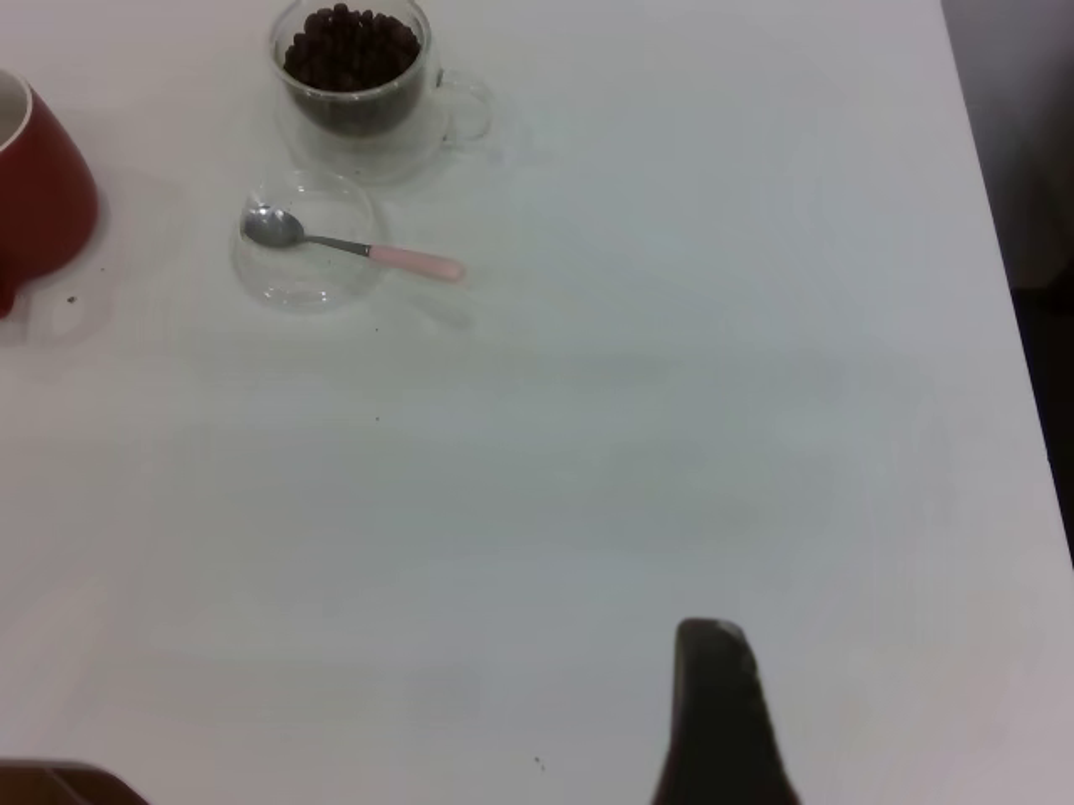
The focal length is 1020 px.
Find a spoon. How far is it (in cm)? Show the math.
Location: (265, 225)
Opposite edges: (242, 218), (453, 281)
Size in pixels = sqrt((453 - 242)**2 + (281 - 218)**2) = 220 px
True size ~ 12.6 cm
Depth = focal length * true size / size in pixels = 1020 * 12.6 / 220 = 58.4 cm
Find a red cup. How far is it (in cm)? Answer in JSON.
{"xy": [46, 183], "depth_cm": 52.2}
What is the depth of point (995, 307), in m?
0.559
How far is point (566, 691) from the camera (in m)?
0.458
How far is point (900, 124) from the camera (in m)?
0.622
